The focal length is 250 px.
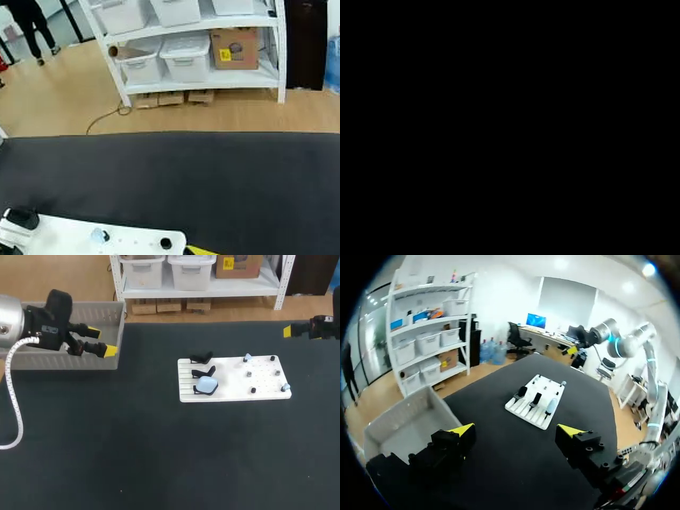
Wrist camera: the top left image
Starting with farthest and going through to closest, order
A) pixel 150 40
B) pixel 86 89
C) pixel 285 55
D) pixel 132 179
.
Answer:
pixel 86 89 → pixel 150 40 → pixel 285 55 → pixel 132 179

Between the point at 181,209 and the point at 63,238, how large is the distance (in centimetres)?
16.3

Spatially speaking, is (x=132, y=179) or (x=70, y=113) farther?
(x=70, y=113)

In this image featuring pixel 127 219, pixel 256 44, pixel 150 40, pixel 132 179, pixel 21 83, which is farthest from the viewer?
pixel 21 83

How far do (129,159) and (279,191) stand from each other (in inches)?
9.13

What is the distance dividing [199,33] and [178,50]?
0.270m

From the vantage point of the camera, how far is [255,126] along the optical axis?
1.487m

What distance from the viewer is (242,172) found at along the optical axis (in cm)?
32.6

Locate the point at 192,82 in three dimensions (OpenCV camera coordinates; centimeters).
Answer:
(16.3, -30.8, 166.7)

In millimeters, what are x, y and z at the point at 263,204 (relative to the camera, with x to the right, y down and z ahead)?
(122, 89, 284)

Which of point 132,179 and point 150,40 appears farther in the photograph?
point 150,40

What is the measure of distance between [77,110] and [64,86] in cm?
60.6

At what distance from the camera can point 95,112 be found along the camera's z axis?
6.322 feet

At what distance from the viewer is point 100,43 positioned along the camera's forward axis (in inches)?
60.31

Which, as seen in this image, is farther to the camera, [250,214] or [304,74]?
[304,74]

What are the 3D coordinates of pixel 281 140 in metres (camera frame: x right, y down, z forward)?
(0.176, 0.013, 0.358)

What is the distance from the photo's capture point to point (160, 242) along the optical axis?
0.858 ft

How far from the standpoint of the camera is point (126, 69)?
5.570 ft

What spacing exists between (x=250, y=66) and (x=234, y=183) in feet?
4.922

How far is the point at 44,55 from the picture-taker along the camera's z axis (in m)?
3.587

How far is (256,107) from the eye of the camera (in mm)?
1611

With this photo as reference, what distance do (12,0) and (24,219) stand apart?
3.319 meters

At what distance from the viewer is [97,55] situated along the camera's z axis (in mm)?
2894
